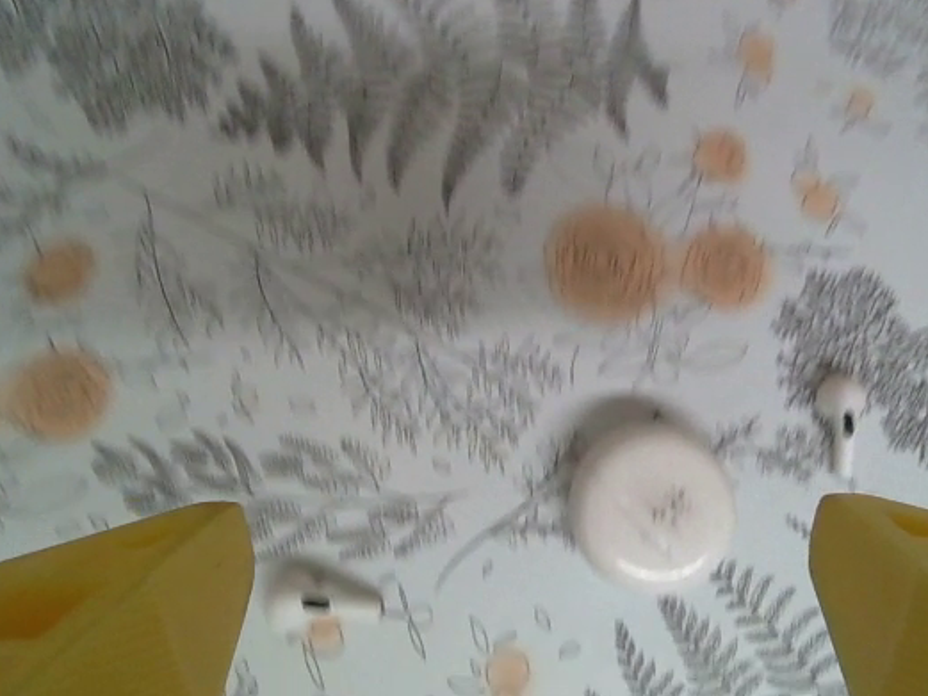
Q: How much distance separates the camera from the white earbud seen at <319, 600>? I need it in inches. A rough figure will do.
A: 8
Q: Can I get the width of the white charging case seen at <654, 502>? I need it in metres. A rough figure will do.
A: 0.05
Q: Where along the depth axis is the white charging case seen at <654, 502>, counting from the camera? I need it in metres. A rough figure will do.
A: 0.20
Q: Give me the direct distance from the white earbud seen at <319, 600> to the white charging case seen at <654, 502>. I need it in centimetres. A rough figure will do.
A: 10
